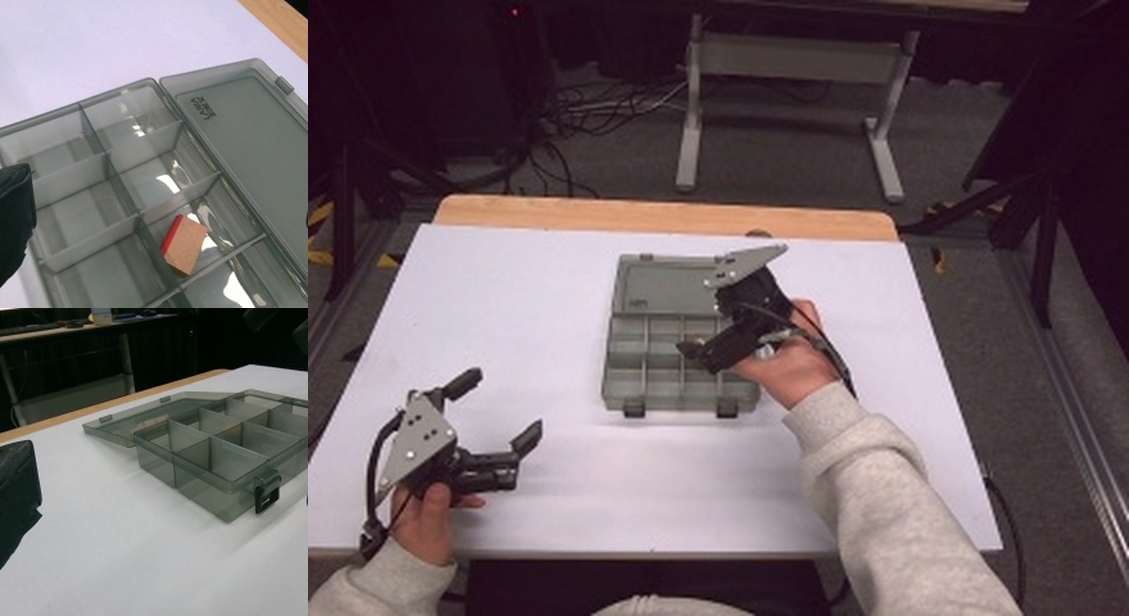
Input: What depth would a depth sensor at the camera report for point (13, 257) (centimetres)?
Output: ~7.3cm
Input: Give the depth of the flat lid at pixel (259, 154) relative to the camera. (in centimetres)
Output: ~24.0cm
Input: Order point (50, 222) and point (62, 68) by distance to the camera: which is closest?
Output: Point (50, 222)
Input: Find out if point (293, 143) is farther than 50cm from the camera
Yes or no?
Output: No
